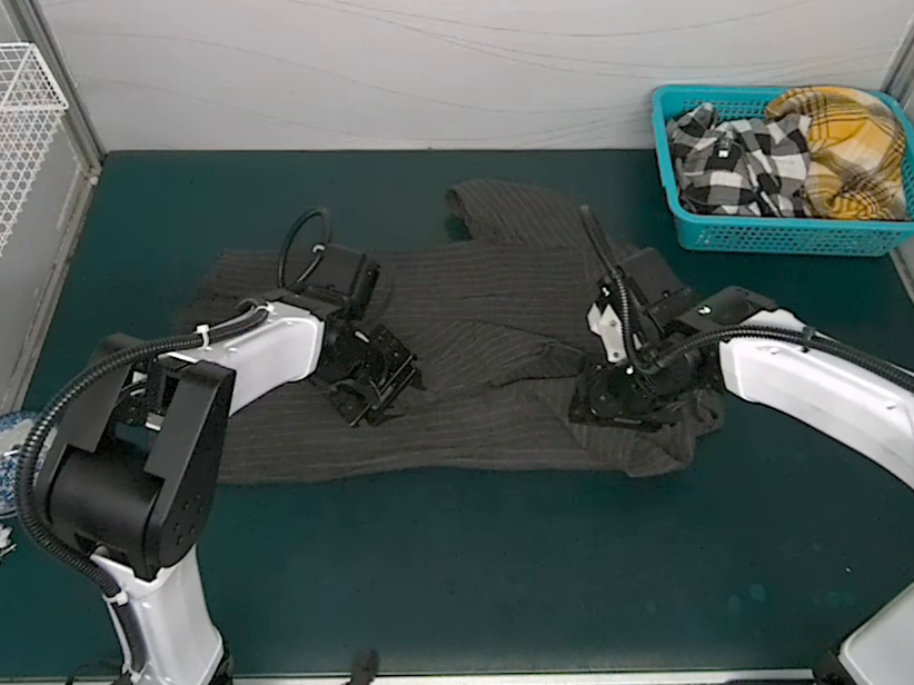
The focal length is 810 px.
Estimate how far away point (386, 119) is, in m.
1.229
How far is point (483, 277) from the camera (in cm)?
108.5
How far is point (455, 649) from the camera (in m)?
0.798
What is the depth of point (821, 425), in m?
0.572
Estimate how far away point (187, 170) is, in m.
1.253
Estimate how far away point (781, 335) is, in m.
0.597
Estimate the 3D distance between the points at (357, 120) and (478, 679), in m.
0.758
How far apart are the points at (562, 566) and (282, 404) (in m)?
0.369
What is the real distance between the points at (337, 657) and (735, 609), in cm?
40.3
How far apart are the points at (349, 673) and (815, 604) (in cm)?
47.6
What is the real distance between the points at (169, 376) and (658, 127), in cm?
80.3
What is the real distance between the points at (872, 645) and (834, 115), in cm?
70.5
